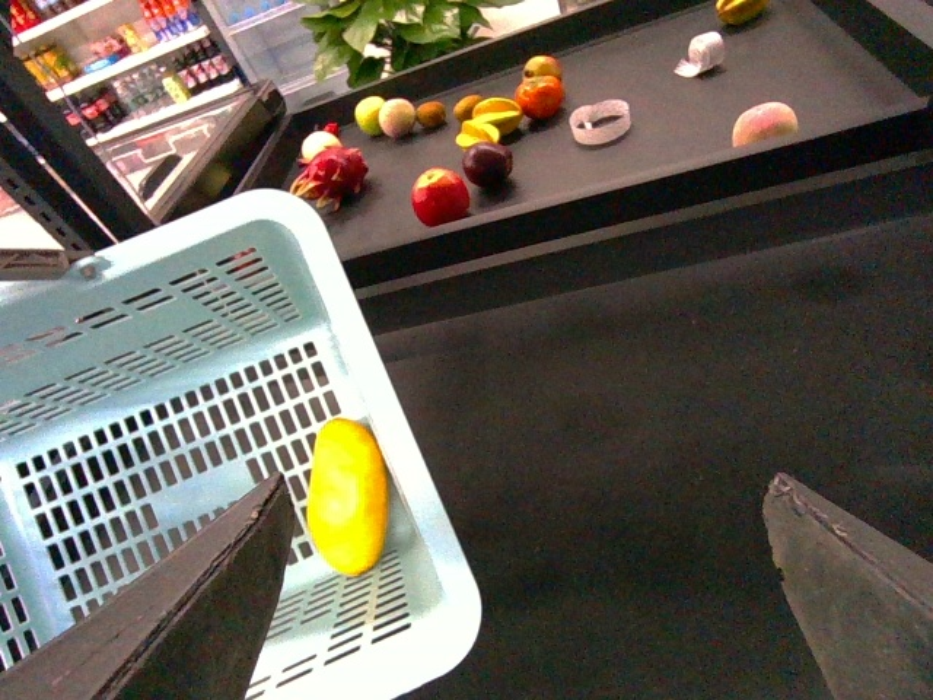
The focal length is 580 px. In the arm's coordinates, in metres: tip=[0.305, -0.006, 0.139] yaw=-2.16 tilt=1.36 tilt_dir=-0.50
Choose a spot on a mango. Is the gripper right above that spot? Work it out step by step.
Mango: at (347, 498)
Going straight down, the gripper lands: below the image
Error right in the image ≈ -0.192 m
Error up in the image ≈ 0.185 m
Image right, in the arm's axes = (cos(yaw), sin(yaw)) = (cos(-2.16), sin(-2.16)) = (-0.556, -0.831)
Image up, in the arm's axes = (-sin(yaw), cos(yaw)) = (0.831, -0.556)
Move = error right · image right + error up · image up = -0.192 · (-0.556, -0.831) + 0.185 · (0.831, -0.556) = (0.260, 0.057) m
Goal = tip + move = (0.305, -0.006) + (0.260, 0.057) = (0.565, 0.051) m
Distance to move = √(0.260² + 0.057²) = 0.266 m
Lined up (within 0.02 m)? 0.266 ≥ 0.02, so no
